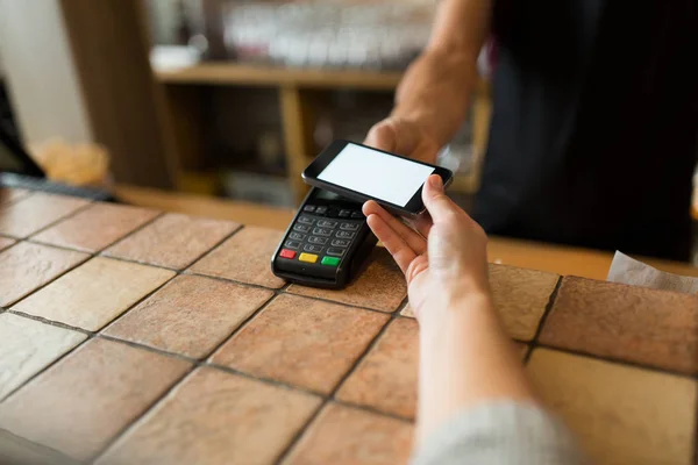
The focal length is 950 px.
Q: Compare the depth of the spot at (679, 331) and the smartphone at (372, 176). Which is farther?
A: the smartphone at (372, 176)
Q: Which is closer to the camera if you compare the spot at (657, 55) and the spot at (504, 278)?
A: the spot at (504, 278)
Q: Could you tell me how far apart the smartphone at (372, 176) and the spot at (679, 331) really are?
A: 12.8 inches
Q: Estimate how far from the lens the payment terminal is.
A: 35.8 inches
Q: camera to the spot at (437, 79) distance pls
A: 52.1 inches
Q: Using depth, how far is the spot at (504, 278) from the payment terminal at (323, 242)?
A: 6.8 inches
